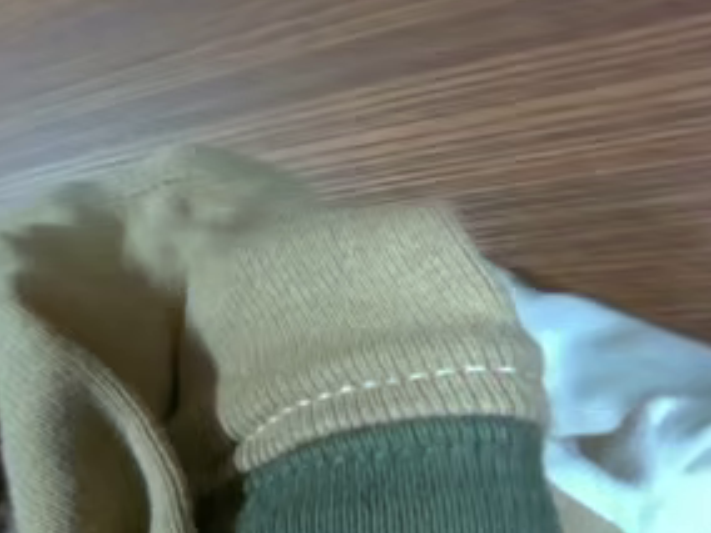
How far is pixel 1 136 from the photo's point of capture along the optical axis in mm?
270

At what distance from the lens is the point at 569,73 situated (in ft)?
0.716

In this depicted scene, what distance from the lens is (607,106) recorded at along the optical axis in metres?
0.215

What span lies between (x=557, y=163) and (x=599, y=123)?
13mm

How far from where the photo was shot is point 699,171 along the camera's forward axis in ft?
0.681

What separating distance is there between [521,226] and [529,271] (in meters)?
0.012

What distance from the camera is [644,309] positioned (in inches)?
8.14

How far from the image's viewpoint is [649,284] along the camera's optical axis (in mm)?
207

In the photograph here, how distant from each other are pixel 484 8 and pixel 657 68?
0.146 ft

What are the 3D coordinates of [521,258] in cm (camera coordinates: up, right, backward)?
(0.1, 4.0, -21.6)

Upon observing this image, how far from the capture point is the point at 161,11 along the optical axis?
0.838 feet

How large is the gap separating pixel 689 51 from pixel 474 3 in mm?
52

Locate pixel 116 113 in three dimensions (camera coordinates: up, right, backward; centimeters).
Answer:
(4.9, -7.7, -25.7)

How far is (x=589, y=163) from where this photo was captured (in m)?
0.214

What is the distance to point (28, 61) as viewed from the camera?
0.270 m

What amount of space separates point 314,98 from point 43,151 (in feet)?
0.316

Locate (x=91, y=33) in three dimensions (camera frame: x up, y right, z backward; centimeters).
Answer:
(7.7, -8.7, -26.3)
